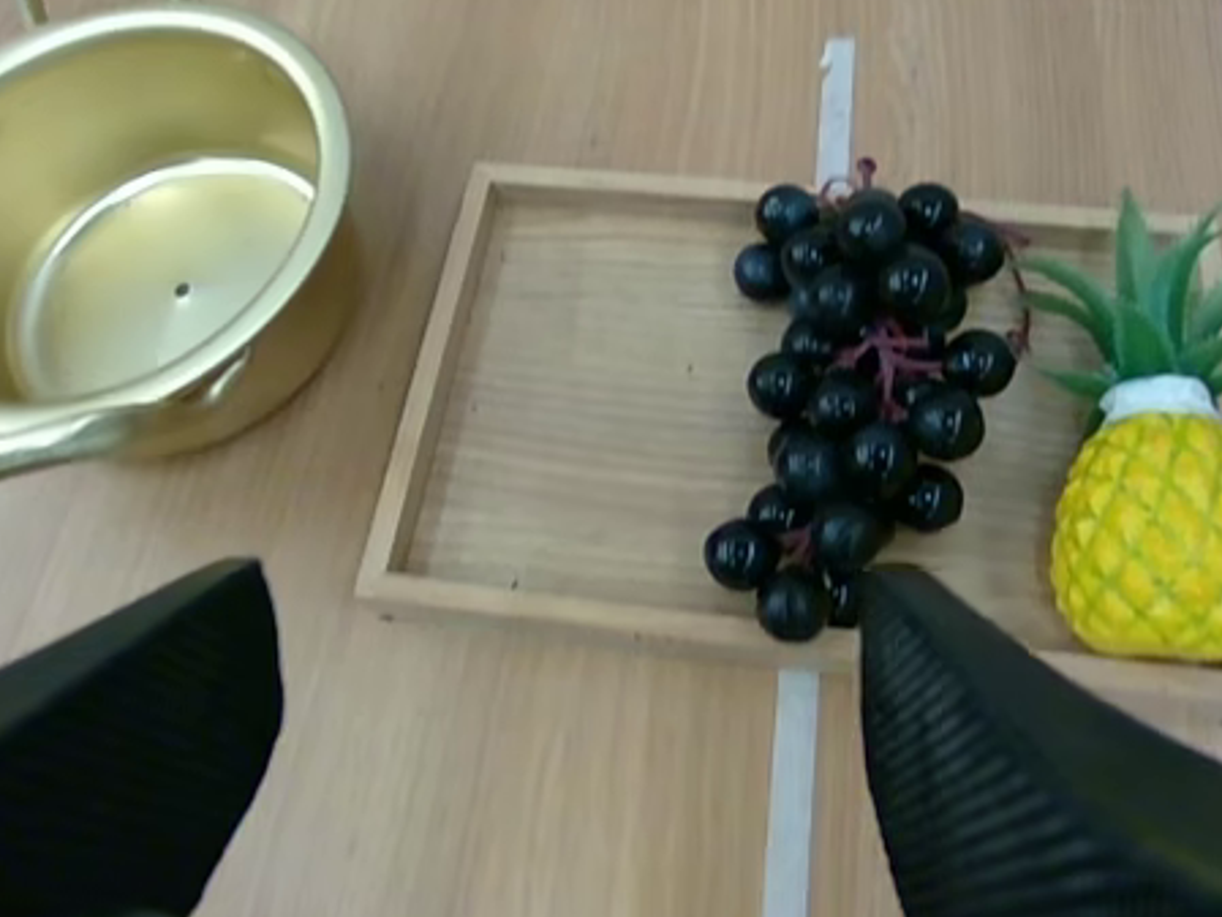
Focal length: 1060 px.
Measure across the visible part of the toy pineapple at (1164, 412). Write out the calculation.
True span ≈ 11.4 cm
Edges: (1157, 252), (1177, 657)
Span in the image = √((1177 - 1157)² + (657 - 252)²) = 405 px
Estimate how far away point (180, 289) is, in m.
0.39
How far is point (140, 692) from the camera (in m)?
0.09
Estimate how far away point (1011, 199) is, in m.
0.39
